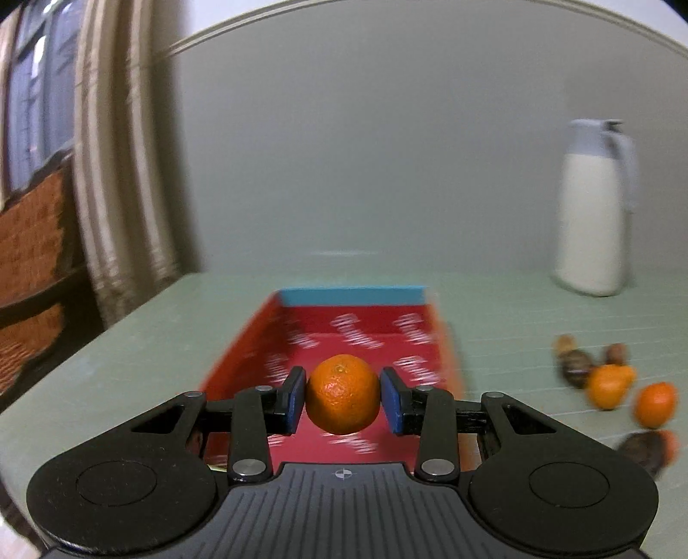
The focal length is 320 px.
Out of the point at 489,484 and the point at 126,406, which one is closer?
the point at 489,484

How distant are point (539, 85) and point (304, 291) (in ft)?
1.76

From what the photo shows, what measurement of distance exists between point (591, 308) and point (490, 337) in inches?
7.85

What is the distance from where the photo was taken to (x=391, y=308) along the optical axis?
0.35 meters

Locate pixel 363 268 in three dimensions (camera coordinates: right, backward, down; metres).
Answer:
(0.040, -0.610, -0.053)

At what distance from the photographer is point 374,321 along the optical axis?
1.177ft

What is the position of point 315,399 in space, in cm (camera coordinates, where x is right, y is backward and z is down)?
(-1.1, -12.5, 4.1)

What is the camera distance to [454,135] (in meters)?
0.48

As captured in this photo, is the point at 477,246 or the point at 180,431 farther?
the point at 477,246

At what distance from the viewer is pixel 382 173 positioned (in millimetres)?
535

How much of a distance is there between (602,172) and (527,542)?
0.49m

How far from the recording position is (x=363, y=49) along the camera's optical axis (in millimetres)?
449

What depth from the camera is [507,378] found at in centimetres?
27.7

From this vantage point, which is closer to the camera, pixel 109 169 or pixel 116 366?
pixel 116 366

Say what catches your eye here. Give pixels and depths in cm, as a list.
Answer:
- mandarin (342, 394): 12.2 cm
- red box (369, 326): 36.1 cm

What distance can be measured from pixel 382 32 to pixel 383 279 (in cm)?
45.8

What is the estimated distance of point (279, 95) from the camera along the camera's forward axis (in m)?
0.52

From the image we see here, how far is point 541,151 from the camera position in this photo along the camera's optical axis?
1.459 ft
